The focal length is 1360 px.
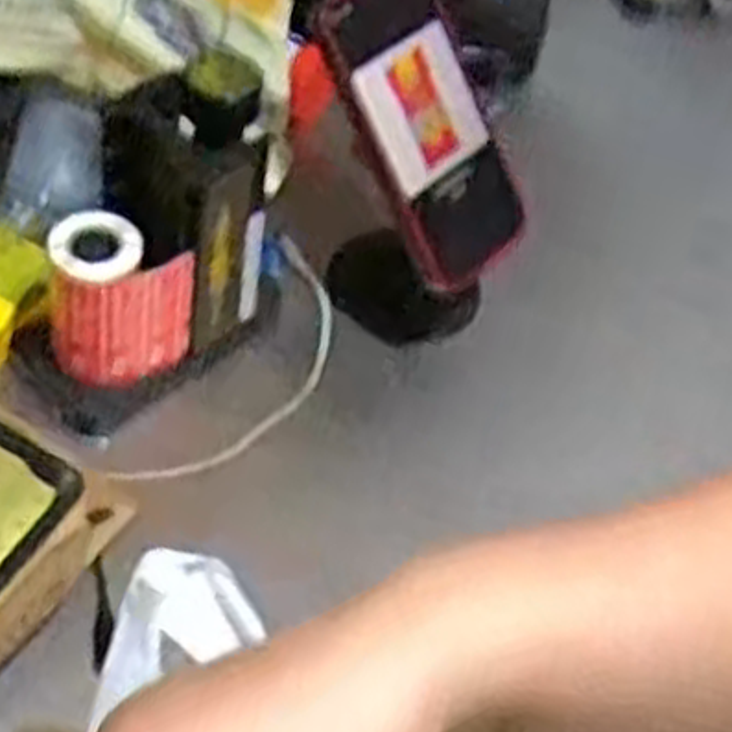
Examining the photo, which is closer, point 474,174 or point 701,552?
point 701,552

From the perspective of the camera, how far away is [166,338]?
0.72m

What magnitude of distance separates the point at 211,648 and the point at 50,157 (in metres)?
0.43

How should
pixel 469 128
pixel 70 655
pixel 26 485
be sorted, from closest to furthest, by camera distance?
pixel 26 485
pixel 70 655
pixel 469 128

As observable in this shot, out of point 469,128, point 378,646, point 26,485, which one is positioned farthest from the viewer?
point 469,128

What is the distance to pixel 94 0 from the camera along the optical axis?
0.73 m

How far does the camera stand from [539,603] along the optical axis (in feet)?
1.25

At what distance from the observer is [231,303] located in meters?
0.75

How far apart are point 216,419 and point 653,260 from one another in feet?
2.67

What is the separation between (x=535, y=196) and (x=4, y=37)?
69.9cm

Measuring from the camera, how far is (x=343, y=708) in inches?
14.38

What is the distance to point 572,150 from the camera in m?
1.26

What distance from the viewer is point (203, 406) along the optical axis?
2.411 feet

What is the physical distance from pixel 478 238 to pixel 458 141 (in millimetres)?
67

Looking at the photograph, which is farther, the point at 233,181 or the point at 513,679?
the point at 233,181

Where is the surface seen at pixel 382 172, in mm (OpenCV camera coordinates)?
(9, -104, 727)

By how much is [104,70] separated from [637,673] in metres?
0.49

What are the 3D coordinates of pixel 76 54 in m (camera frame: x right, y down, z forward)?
(-0.162, -0.175, 0.747)

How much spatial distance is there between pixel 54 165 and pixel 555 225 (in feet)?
2.25

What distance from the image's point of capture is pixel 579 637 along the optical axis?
38.3cm

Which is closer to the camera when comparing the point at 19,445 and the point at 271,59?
the point at 19,445

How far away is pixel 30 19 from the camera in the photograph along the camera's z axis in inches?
28.37

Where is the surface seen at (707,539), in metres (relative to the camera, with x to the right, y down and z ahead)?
(0.099, 0.050, 0.408)
